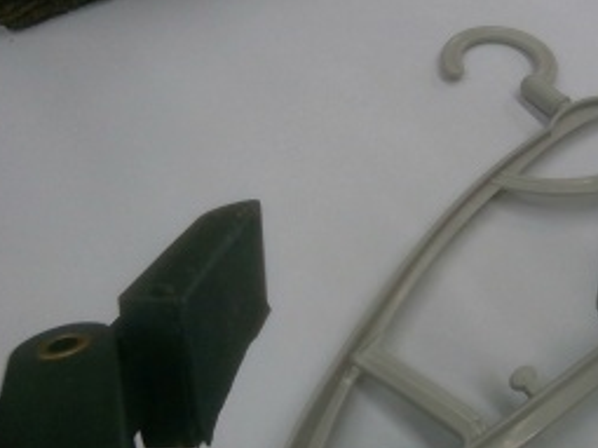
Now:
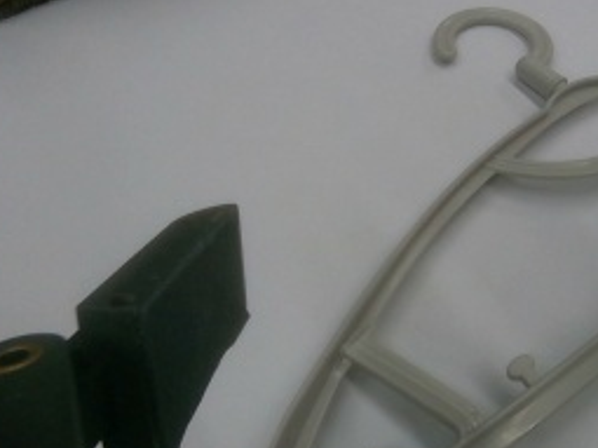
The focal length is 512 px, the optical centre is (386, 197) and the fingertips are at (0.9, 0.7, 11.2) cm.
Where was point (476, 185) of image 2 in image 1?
[482, 200]
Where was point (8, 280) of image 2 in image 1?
[28, 282]
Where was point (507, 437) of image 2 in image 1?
[509, 445]
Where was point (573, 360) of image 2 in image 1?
[573, 372]
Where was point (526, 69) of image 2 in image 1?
[531, 87]
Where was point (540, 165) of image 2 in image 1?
[543, 181]
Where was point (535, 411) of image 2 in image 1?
[536, 421]
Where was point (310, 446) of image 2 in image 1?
out of view
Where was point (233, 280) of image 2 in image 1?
[257, 275]
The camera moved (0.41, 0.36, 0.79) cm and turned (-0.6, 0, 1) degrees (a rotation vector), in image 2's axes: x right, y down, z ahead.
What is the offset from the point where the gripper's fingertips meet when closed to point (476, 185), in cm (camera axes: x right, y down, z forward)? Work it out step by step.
In image 1: (482, 200)
Lens distortion: small
Without the rotation = (482, 200) rotated by (0.6, 0, -1) degrees = (482, 193)
Shift in y = 193 - 185 = 8 px, too small to triangulate
Depth ≈ 22.3 cm
Right of the camera = (x - centre x) · depth / focal length = (476 - 386) · 22.3 / 512 = 3.9 cm
Down from the camera = (y - centre y) · depth / focal length = (185 - 197) · 22.3 / 512 = -0.5 cm
Offset = (right, down, depth) - fingertips = (3.9, -0.5, 22.3) - (0.9, 0.7, 11.2) = (3.0, -1.2, 11.1) cm
Between the fingers? no
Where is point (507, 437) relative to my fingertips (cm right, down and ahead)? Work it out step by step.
In image 1: (509, 445)
Lens distortion: small
Without the rotation = (509, 445) rotated by (0.6, 0, -1) degrees = (513, 436)
Shift in x = 513 - 507 = 6 px, too small to triangulate
Depth ≈ 15.5 cm
Right of the camera = (x - centre x) · depth / focal length = (507 - 386) · 15.5 / 512 = 3.7 cm
Down from the camera = (y - centre y) · depth / focal length = (437 - 197) · 15.5 / 512 = 7.3 cm
Offset = (right, down, depth) - fingertips = (3.7, 7.3, 15.5) - (0.9, 0.7, 11.2) = (2.8, 6.6, 4.3) cm
Between the fingers? no
